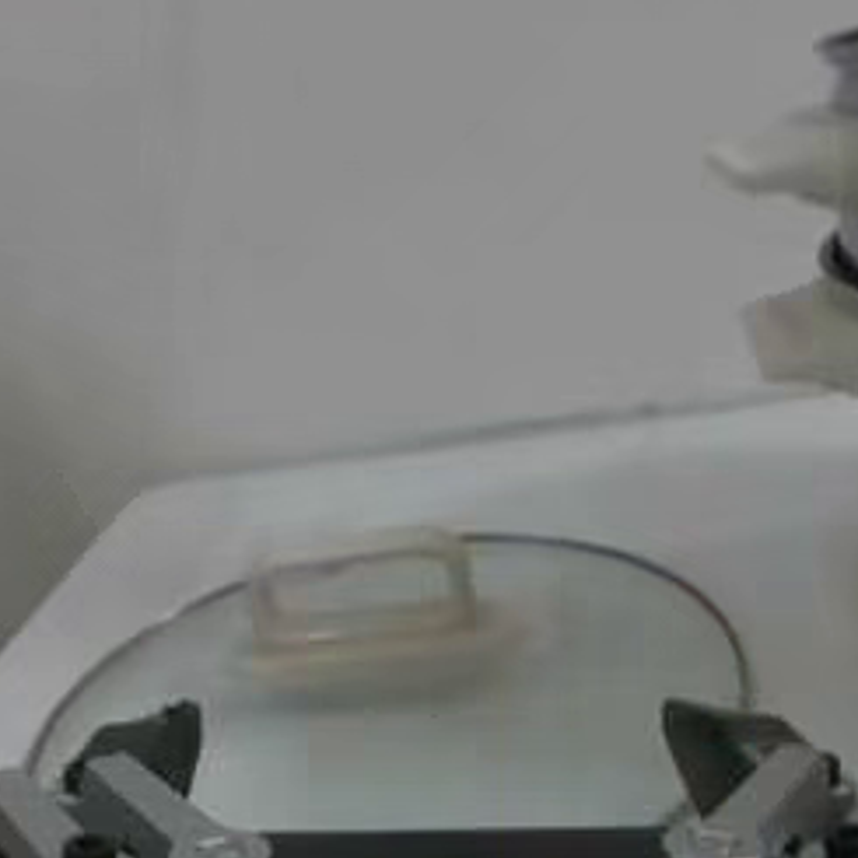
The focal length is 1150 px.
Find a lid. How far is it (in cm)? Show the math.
Location: (429, 677)
Endpoints: (85, 681), (744, 681)
Apparent size = 744 - 85 = 659 px
Physical size ~ 28.4 cm
Distance = focal length * physical size / apparent size = 1150 * 28.4 / 659 = 49.6 cm
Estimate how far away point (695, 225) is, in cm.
68.2
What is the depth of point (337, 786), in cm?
41.4
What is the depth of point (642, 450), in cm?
66.9
